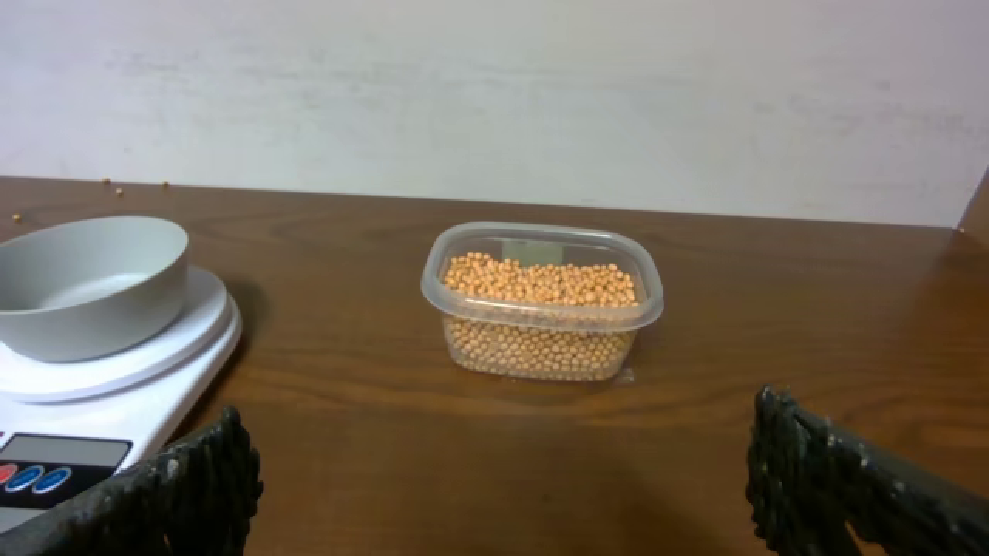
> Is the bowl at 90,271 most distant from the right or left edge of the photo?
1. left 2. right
2
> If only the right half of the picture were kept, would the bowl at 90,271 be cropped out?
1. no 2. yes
2
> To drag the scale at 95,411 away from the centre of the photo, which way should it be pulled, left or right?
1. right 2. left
2
